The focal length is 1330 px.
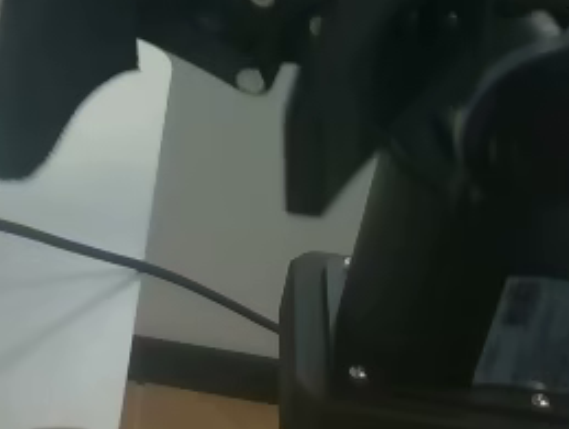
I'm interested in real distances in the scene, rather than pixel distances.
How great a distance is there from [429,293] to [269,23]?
201mm

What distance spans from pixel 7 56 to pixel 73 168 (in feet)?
1.167

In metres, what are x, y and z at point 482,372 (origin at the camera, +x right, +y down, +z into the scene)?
(0.071, 0.056, 0.487)

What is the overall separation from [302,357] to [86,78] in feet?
0.770

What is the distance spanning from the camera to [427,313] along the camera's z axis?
47.0 cm

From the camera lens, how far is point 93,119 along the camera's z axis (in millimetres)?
635

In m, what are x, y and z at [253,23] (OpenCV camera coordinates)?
(-0.007, -0.041, 0.284)

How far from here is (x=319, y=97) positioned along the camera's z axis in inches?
9.55

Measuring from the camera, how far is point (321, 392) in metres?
0.477

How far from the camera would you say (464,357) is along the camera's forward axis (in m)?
0.482

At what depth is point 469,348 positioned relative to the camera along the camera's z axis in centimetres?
47.9

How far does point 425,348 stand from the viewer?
47.9 centimetres

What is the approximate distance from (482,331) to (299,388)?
67 mm

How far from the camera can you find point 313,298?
51.6 centimetres

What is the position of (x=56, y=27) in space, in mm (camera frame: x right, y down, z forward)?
(-44, -36, 252)

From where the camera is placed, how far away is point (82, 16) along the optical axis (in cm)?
26.0
